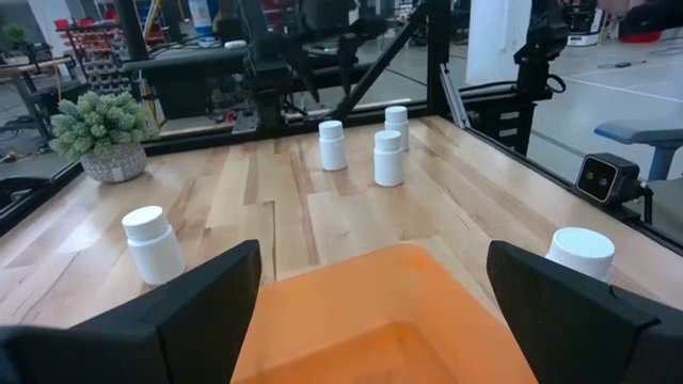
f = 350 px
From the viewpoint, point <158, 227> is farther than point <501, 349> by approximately 9.5 centimetres.
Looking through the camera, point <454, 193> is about 45.4 centimetres away.
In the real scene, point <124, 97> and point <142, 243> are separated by 37.5 centimetres, point to point.
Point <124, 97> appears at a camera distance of 56.9 centimetres.
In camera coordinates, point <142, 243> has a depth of 31.5 centimetres.
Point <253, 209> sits 46.3 centimetres from the camera.
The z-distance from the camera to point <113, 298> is 33.1 centimetres.
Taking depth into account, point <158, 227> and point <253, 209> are 15.3 centimetres apart.
